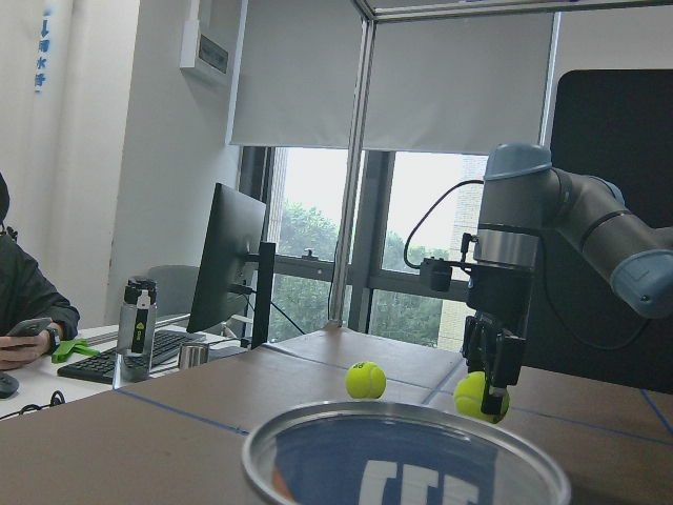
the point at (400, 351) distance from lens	1.2 m.
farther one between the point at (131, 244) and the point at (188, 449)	The point at (131, 244).
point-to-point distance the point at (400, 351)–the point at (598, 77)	1.7 m.
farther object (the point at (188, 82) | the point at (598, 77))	The point at (188, 82).
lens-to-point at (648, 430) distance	0.8 m.
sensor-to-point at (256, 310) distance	1.2 m.
